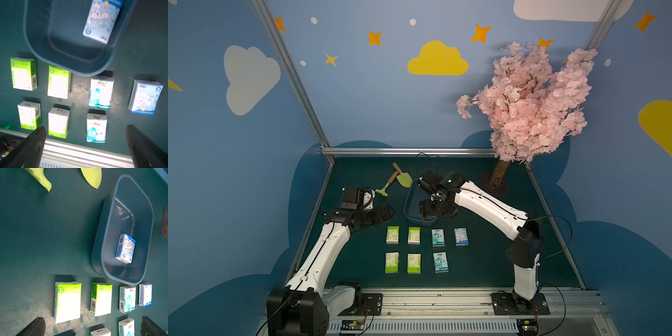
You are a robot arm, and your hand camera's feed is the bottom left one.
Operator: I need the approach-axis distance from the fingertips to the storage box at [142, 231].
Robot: Something like 24.5 centimeters.
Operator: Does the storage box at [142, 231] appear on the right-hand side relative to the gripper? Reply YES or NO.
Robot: YES
